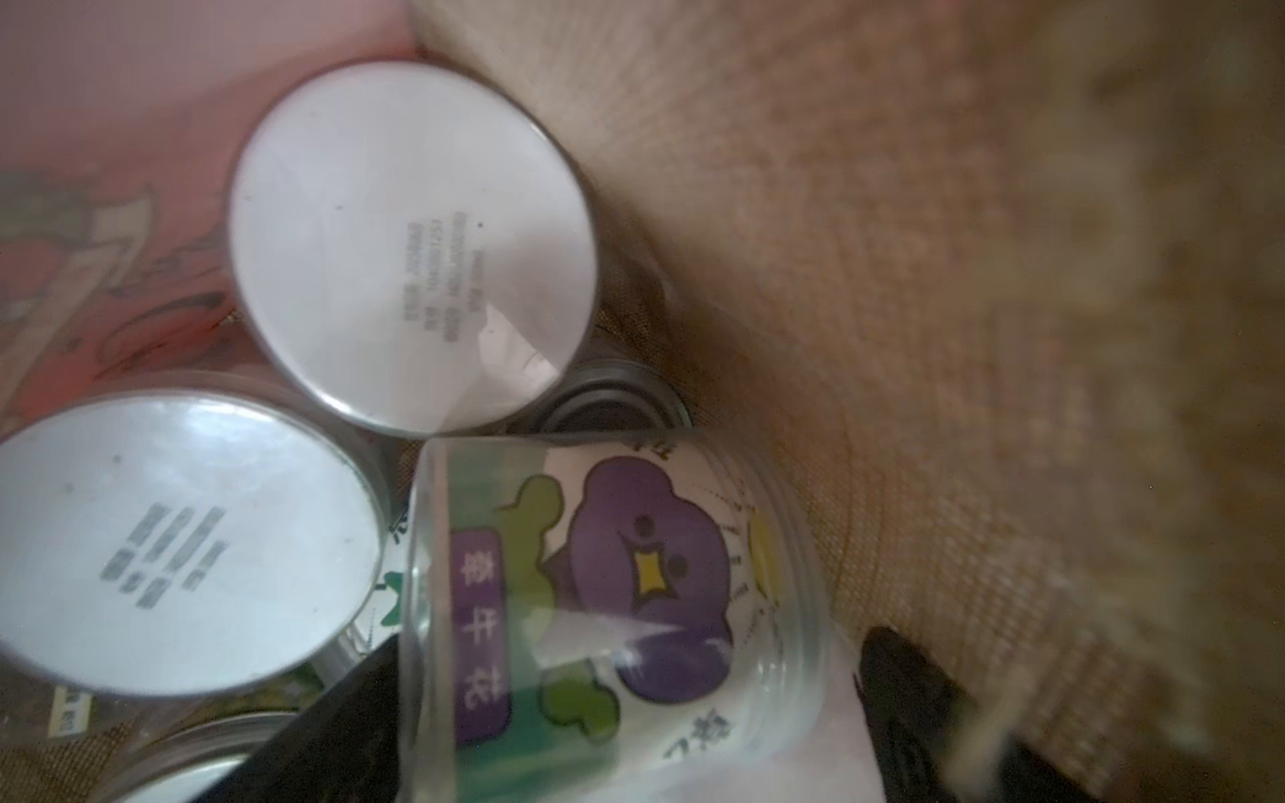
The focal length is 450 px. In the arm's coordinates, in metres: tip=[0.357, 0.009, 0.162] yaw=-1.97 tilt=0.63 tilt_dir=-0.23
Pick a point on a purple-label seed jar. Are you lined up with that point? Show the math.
Purple-label seed jar: pixel (626, 591)
Spot straight below the gripper: (642, 654)
Error right in the picture ≈ -0.001 m
Error up in the picture ≈ 0.016 m
Picture right, in the arm's axes = (cos(yaw), sin(yaw)) = (cos(-1.97), sin(-1.97)) = (-0.389, -0.921)
Picture up, in the arm's axes = (-sin(yaw), cos(yaw)) = (0.921, -0.389)
Move = error right · picture right + error up · picture up = -0.001 · (-0.389, -0.921) + 0.016 · (0.921, -0.389) = (0.015, -0.005) m
New position = tip + move = (0.357, 0.009) + (0.015, -0.005) = (0.372, 0.004) m
Length of the move = √(0.015² + (-0.005)²) = 0.016 m
Lined up (within 0.02 m)? 0.016 < 0.02, so yes
